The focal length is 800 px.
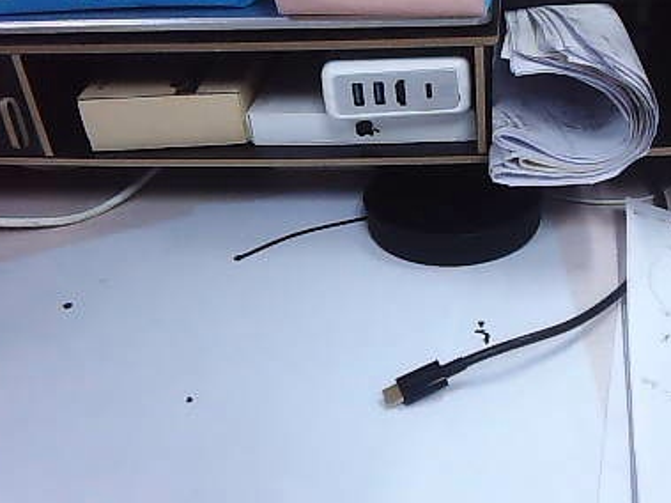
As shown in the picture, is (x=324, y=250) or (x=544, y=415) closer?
(x=544, y=415)

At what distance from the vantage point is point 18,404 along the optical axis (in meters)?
0.36

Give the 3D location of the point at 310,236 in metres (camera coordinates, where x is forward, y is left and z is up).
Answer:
(0.450, 0.014, 0.008)

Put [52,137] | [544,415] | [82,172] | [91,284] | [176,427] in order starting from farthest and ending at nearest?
[82,172]
[52,137]
[91,284]
[176,427]
[544,415]

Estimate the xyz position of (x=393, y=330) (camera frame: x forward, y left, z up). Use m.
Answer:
(0.370, -0.027, -0.036)

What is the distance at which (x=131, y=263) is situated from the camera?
1.467 feet

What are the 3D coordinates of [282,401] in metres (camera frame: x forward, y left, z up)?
(0.341, 0.021, -0.062)

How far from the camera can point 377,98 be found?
0.42m

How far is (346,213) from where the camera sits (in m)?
0.47

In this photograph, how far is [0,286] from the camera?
1.453 ft

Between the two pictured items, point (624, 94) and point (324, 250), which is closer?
point (624, 94)

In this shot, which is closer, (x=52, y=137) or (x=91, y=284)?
(x=91, y=284)

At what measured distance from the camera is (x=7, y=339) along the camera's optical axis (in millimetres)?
402

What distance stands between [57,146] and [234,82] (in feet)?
0.34

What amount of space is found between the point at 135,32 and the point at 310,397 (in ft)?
0.69

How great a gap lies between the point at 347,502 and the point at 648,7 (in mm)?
350

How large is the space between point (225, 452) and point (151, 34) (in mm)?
217

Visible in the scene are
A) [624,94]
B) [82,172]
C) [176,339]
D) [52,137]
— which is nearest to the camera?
[624,94]

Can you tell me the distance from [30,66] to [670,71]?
357 mm

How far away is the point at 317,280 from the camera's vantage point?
0.41 meters

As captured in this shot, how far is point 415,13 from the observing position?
38.5 centimetres

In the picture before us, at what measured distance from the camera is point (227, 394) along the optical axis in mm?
348

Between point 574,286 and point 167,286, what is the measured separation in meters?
0.20
